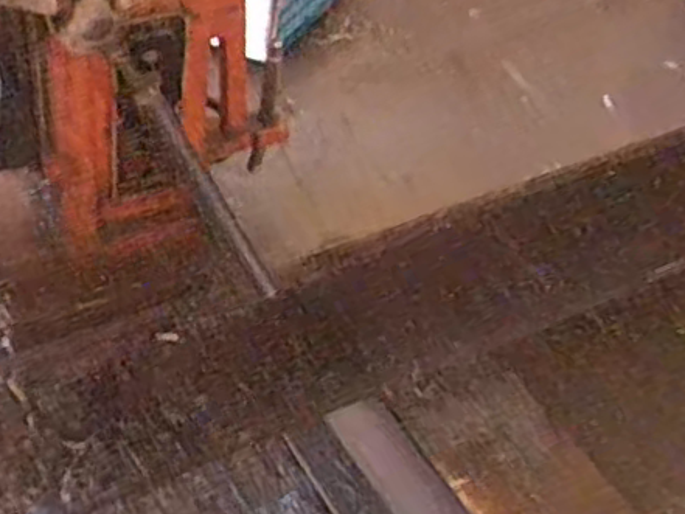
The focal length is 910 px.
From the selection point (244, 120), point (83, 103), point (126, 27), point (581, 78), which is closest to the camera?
point (126, 27)

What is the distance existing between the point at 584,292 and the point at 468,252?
0.132 metres

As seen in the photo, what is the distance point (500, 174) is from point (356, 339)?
327 millimetres

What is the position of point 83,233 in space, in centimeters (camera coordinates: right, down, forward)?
(-22.9, -2.0, 78.3)

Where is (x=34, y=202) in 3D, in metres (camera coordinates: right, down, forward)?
(-0.270, -0.047, 0.770)

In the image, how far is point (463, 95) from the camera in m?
1.112

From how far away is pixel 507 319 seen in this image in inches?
45.20

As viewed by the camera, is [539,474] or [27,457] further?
[539,474]

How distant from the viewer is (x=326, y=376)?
4.196ft

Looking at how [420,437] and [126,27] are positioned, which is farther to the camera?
[420,437]

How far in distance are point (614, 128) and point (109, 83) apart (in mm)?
664

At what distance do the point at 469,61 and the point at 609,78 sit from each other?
0.584 feet

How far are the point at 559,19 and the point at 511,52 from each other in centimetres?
14.1

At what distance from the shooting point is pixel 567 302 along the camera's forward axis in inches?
43.03

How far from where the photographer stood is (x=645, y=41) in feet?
4.071

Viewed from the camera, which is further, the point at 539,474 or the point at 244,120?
the point at 539,474

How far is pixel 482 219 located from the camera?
1.073 meters

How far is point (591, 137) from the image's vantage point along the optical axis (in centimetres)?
111.5

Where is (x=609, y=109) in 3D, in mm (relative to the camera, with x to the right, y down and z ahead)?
(307, -175, 1133)

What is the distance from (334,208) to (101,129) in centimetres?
34.4

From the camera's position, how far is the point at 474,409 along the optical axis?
3.963 ft

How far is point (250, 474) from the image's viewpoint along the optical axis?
149.3 cm

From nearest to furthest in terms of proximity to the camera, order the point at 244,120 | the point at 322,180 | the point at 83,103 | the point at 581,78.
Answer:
1. the point at 83,103
2. the point at 244,120
3. the point at 322,180
4. the point at 581,78
